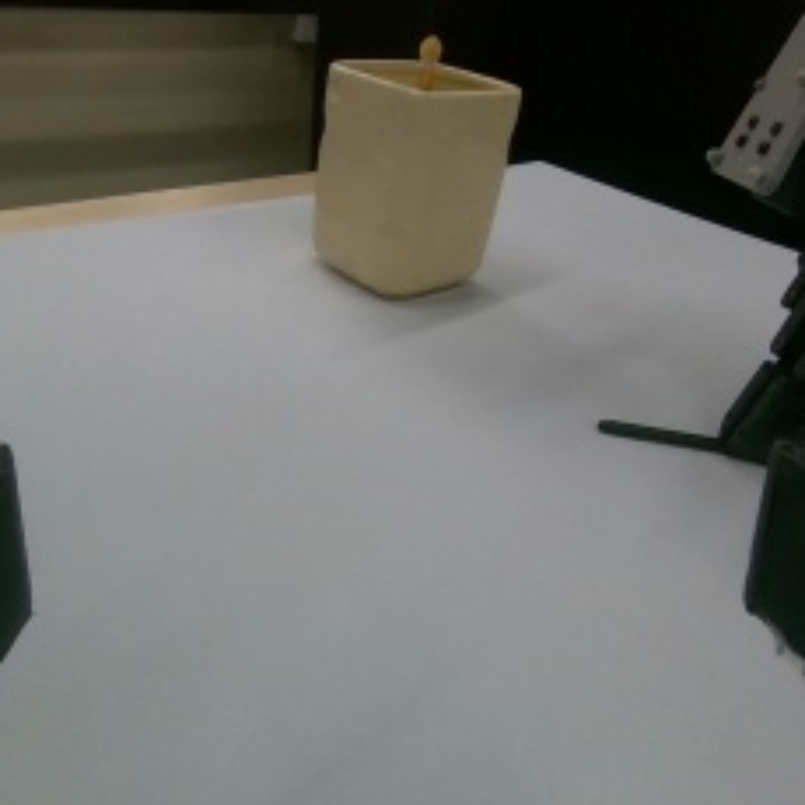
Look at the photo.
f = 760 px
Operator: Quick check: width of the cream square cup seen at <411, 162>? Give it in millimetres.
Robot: 97mm
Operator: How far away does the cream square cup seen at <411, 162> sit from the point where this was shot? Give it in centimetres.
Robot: 37.3cm
